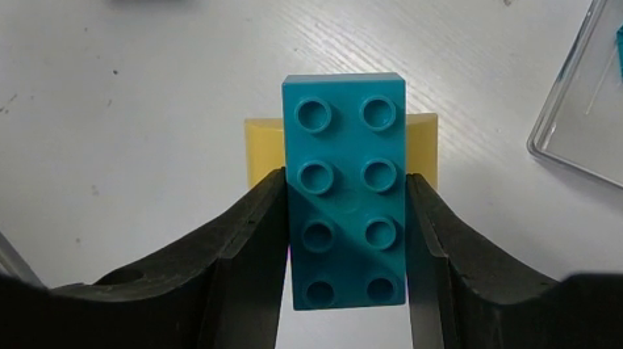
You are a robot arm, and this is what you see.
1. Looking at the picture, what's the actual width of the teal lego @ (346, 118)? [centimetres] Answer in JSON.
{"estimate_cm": 3.0}
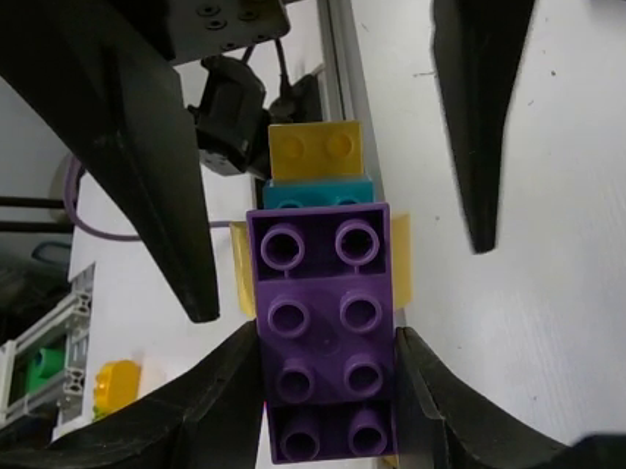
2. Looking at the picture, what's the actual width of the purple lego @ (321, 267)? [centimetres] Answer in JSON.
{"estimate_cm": 3.0}
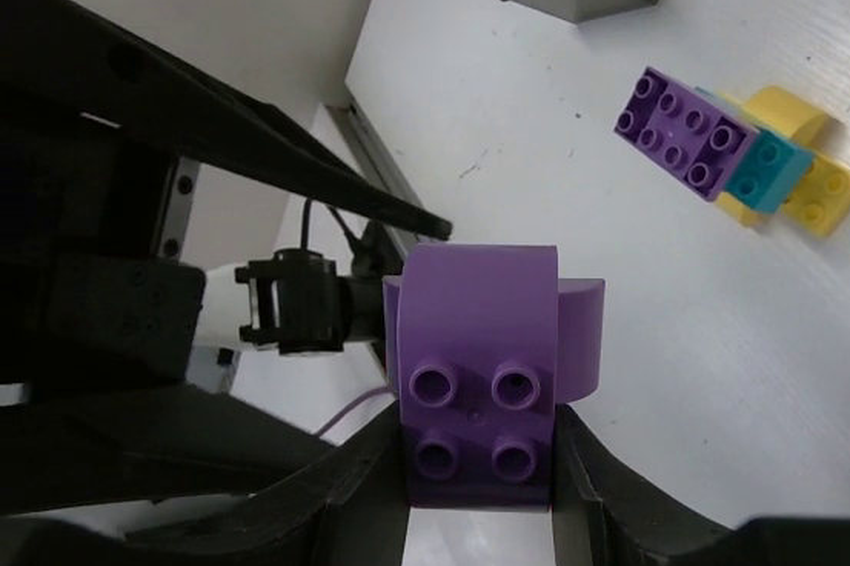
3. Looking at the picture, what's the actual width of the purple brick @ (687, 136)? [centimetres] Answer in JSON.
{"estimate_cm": 3.1}
